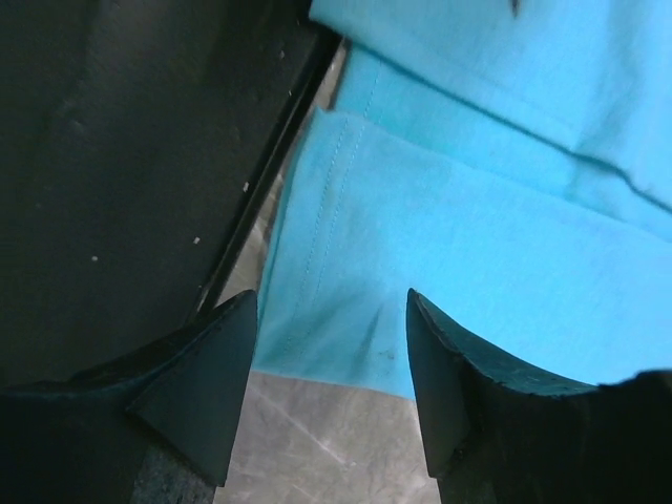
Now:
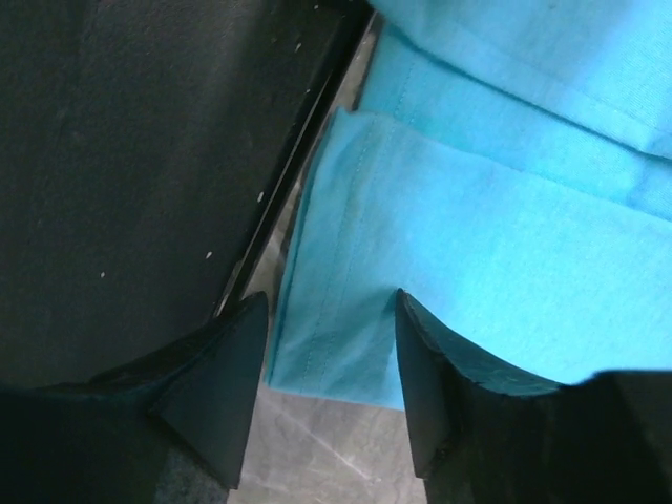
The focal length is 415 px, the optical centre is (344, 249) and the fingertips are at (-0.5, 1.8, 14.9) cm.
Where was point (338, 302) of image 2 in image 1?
[316, 284]
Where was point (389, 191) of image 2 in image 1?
[360, 182]
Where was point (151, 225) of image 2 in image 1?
[144, 211]
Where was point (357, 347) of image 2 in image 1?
[334, 327]
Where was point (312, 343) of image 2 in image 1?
[292, 324]
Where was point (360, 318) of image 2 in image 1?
[336, 300]
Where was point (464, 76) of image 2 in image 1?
[423, 82]
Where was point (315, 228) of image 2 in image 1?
[295, 215]
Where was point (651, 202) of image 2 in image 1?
[583, 196]
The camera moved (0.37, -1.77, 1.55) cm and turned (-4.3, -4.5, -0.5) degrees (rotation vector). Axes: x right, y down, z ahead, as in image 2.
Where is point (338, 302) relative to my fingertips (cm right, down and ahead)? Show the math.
Same point in image 1: (316, 284)
Lens distortion: small
Without the rotation = (316, 284) rotated by (4.3, 4.5, 0.5) degrees = (349, 253)
Shift in y = 253 - 302 = -49 px
Pixels from centre = 253 - 249 = 4 px
Depth = (focal length × move down - pixels from centre × move ahead) / shift = (415 × (-1.77) - 4 × 1.55) / (-49) = (-734.55 - 6.2) / (-49) = -740.75 / (-49) = 15.1 cm
Right of the camera = (x - centre x) × depth / focal length = (338 - 344) × 15.1 / 415 = -0.2 cm
Down from the camera = (y - centre y) × depth / focal length = (302 - 249) × 15.1 / 415 = 1.9 cm
From the fingertips = (right, down, depth) - fingertips = (-0.2, 1.9, 15.1) - (-0.5, 1.8, 14.9) = (0.3, 0.1, 0.2) cm
Would closing now pinch that exact spot? yes
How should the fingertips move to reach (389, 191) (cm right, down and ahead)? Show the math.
Same point in image 1: (360, 182)
Lens distortion: small
Without the rotation = (360, 182) rotated by (4.3, 4.5, 0.5) degrees = (394, 149)
Shift in y = 149 - 191 = -42 px
Pixels from centre = 149 - 249 = -100 px
Depth = (focal length × move down - pixels from centre × move ahead) / shift = (415 × (-1.77) - (-100) × 1.55) / (-42) = (-734.55 - (-155)) / (-42) = -579.55 / (-42) = 13.8 cm
Right of the camera = (x - centre x) × depth / focal length = (389 - 344) × 13.8 / 415 = 1.5 cm
Down from the camera = (y - centre y) × depth / focal length = (191 - 249) × 13.8 / 415 = -1.9 cm
From the fingertips = (right, down, depth) - fingertips = (1.5, -1.9, 13.8) - (-0.5, 1.8, 14.9) = (2.0, -3.7, -1.1) cm
Would closing now pinch that exact spot? no
